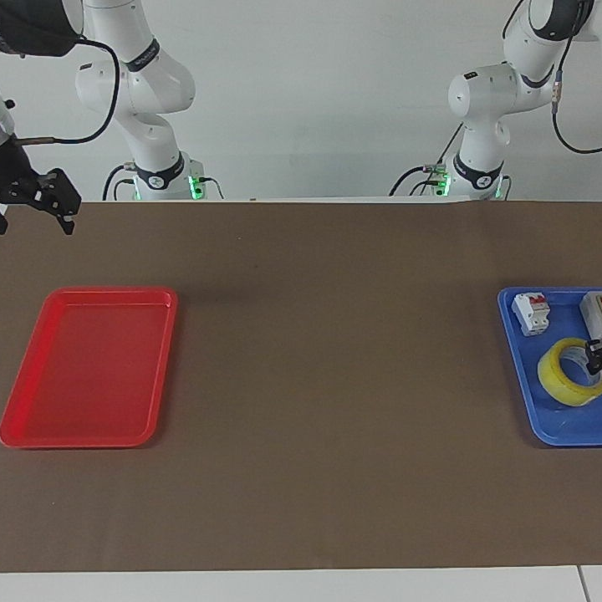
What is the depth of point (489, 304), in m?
1.074
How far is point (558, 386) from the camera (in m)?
0.886
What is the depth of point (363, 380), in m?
0.970
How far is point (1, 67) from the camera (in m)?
1.576
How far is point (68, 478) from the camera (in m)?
0.853
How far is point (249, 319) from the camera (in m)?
1.046
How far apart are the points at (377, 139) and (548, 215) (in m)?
0.810
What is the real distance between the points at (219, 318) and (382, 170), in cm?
114.8
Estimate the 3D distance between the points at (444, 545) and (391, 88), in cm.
140.1
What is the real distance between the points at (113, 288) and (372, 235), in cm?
57.8
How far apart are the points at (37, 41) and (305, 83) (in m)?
1.243
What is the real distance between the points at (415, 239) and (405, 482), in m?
0.555
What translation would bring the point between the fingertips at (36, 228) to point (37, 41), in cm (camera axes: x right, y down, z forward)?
10.7, -16.5, -19.0
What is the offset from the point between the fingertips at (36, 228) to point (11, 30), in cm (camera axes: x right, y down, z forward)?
8.6, -17.2, -19.9
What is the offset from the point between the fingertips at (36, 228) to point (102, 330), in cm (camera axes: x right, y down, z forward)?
-3.8, 16.0, 30.4
